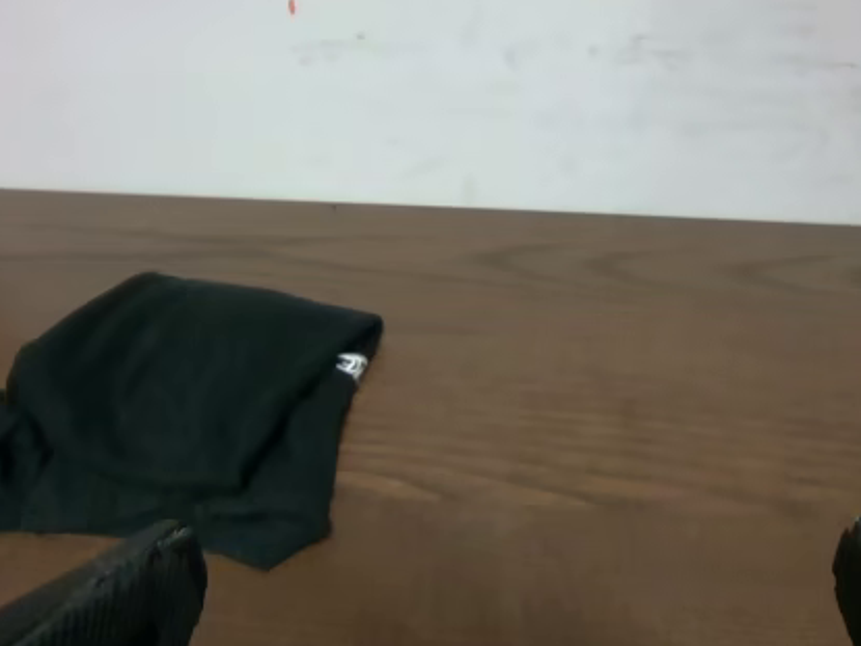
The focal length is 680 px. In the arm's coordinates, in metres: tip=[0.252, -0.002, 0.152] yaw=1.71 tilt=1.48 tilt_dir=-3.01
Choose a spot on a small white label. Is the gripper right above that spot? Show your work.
Small white label: at (355, 362)
Spot straight below the gripper: below the image
Error right in the image ≈ -0.088 m
Error up in the image ≈ 0.256 m
Image right, in the arm's axes = (cos(yaw), sin(yaw)) = (cos(1.71), sin(1.71)) = (-0.139, 0.990)
Image up, in the arm's axes = (-sin(yaw), cos(yaw)) = (-0.990, -0.139)
Move = error right × image right + error up × image up = -0.088 × (-0.139, 0.990) + 0.256 × (-0.990, -0.139) = (-0.241, -0.123) m
Target = tip + move = (0.252, -0.002) + (-0.241, -0.123) = (0.011, -0.125) m
Distance to move = √((-0.241)² + (-0.123)²) = 0.271 m
Lined up (within 0.02 m)? 0.271 ≥ 0.02, so no
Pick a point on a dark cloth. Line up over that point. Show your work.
Dark cloth: at (171, 408)
Spot straight below the gripper: below the image
Error right in the image ≈ -0.163 m
Error up in the image ≈ 0.191 m
Image right, in the arm's axes = (cos(yaw), sin(yaw)) = (cos(1.71), sin(1.71)) = (-0.139, 0.990)
Image up, in the arm's axes = (-sin(yaw), cos(yaw)) = (-0.990, -0.139)
Move = error right × image right + error up × image up = -0.163 × (-0.139, 0.990) + 0.191 × (-0.990, -0.139) = (-0.166, -0.188) m
Target = tip + move = (0.252, -0.002) + (-0.166, -0.188) = (0.086, -0.190) m
Distance to move = √((-0.166)² + (-0.188)²) = 0.251 m
Lined up before the move (within 0.02 m)? 0.251 ≥ 0.02, so no
